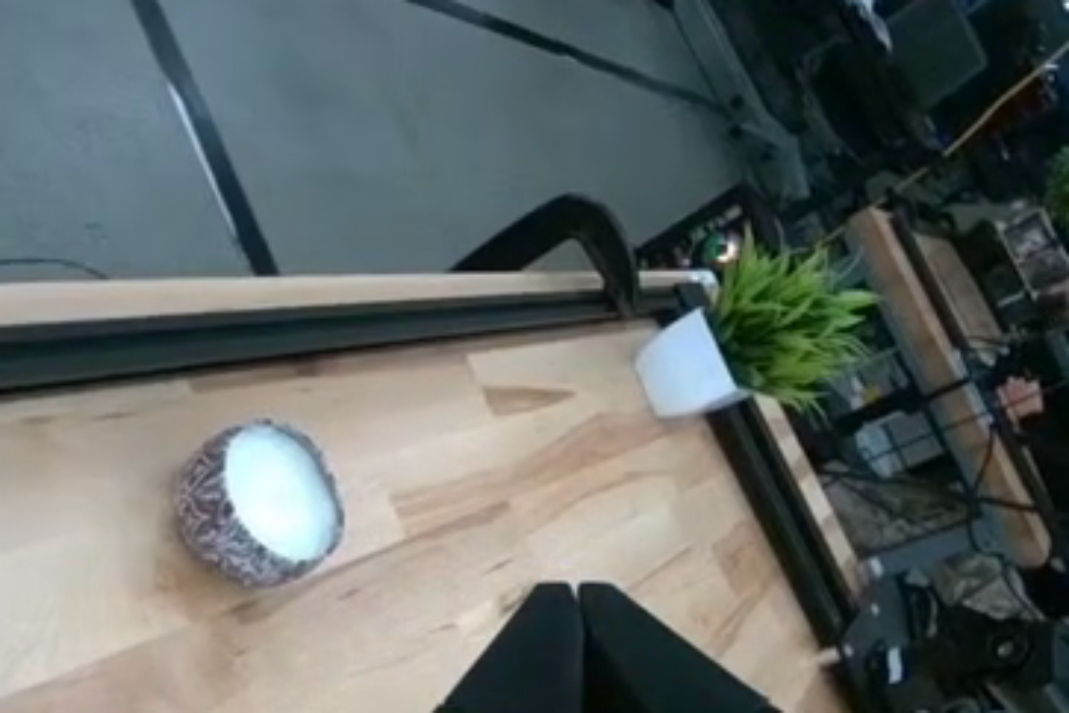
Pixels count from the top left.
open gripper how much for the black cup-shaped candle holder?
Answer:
roughly 0.063 m
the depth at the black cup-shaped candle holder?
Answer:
roughly 0.356 m
